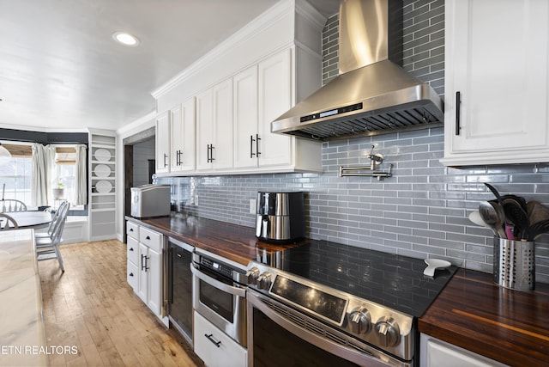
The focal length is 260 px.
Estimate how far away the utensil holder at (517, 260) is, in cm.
104.4
